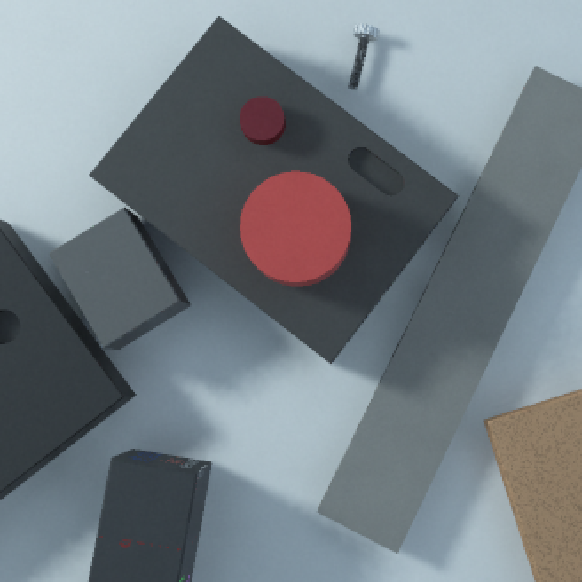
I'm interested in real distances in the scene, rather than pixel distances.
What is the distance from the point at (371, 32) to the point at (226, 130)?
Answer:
~7 centimetres
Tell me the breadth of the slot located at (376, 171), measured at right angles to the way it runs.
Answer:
~1 centimetre
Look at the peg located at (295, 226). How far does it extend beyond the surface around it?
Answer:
~2 centimetres
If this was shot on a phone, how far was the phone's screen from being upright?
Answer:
~85 deg
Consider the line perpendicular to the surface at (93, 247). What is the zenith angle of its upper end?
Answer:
~0 deg
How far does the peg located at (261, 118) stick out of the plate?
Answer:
~1 centimetre
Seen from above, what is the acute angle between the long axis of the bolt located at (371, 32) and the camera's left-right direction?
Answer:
~76 deg
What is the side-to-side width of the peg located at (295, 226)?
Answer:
~4 centimetres
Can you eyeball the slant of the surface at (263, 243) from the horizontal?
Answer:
~0 deg
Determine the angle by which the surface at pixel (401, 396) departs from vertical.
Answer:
~90 deg
